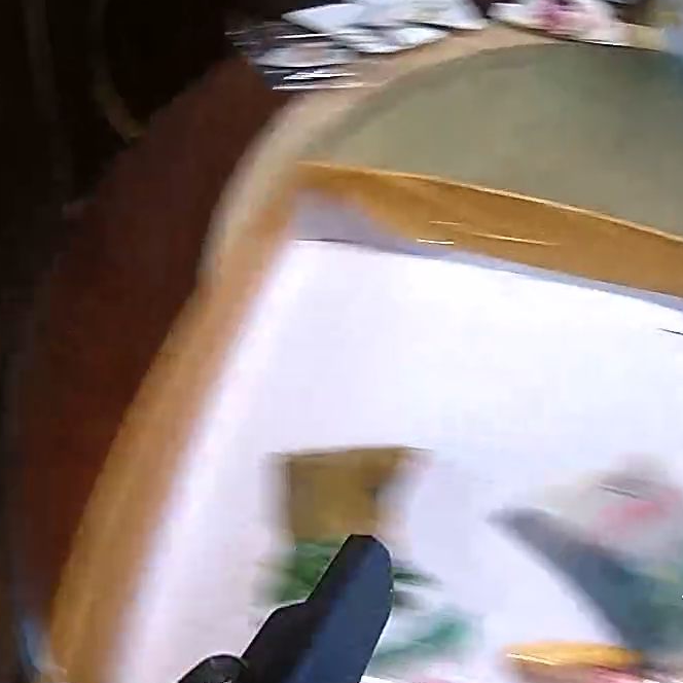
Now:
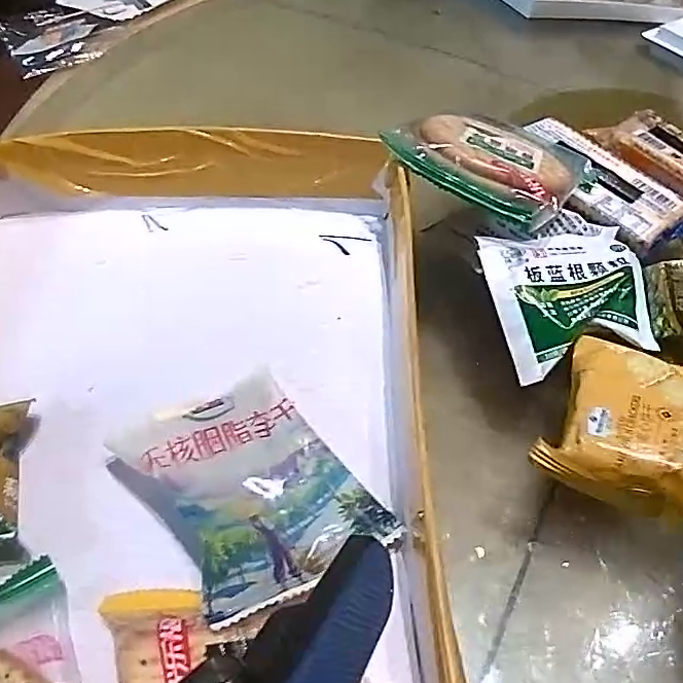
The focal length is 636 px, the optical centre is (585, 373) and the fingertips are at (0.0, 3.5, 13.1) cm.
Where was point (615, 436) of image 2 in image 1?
out of view
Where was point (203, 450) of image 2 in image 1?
[636, 521]
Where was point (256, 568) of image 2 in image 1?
out of view
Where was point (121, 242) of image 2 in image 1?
[462, 295]
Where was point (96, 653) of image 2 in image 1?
out of view
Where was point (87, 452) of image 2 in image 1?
[472, 506]
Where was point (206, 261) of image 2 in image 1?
[557, 333]
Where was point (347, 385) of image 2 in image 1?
out of view
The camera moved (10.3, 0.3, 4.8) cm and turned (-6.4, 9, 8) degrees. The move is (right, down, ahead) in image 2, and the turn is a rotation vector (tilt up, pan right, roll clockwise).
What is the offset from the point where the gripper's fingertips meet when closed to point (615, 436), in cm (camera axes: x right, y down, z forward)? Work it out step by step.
Match in image 1: out of view, so can't triangulate
Depth by eye ≈ 22.1 cm
Right of the camera = (x - centre x) × depth / focal length = (615 - 585) × 22.1 / 636 = 1.0 cm
Down from the camera = (y - centre y) × depth / focal length = (436 - 373) × 22.1 / 636 = 2.2 cm
Offset = (right, down, depth) - fingertips = (1.0, 2.2, 22.1) - (0.0, 3.5, 13.1) = (1.0, -1.3, 9.0) cm
Would closing now pinch that exact spot? no
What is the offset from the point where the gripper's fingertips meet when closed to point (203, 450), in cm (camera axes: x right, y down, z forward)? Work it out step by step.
Match in image 1: (636, 521)
Lens distortion: too large to triangulate
Depth by eye ≈ 16.7 cm
Right of the camera ≈ -11.6 cm
Down from the camera ≈ 2.3 cm
Offset = (right, down, depth) - fingertips = (-11.6, 2.3, 16.7) - (0.0, 3.5, 13.1) = (-11.6, -1.2, 3.6) cm
Would closing now pinch that exact spot? no
